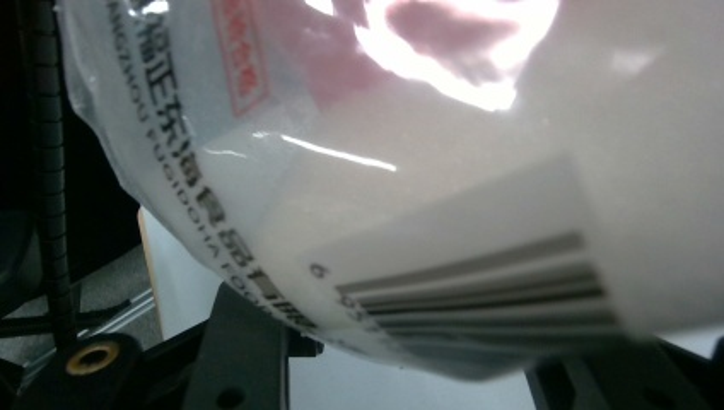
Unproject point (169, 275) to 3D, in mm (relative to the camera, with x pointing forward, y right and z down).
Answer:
(263, -136, 51)

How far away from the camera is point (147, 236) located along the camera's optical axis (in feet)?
0.994

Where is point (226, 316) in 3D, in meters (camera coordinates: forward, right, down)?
(0.073, -0.026, 0.022)

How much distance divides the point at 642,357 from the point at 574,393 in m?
0.013

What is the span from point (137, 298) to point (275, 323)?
1.386 m

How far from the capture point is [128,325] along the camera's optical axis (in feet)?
3.791

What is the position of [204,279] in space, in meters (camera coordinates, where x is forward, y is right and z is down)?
(0.251, -0.107, 0.051)

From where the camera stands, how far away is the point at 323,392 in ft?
0.588

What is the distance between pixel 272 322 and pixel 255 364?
0.011 m

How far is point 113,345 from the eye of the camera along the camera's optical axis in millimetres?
66

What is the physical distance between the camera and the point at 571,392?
61 millimetres

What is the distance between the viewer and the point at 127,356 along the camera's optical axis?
0.064 metres

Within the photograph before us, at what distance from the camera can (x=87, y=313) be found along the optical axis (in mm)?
1193

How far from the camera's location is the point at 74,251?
3.883 ft

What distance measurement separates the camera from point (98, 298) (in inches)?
49.74
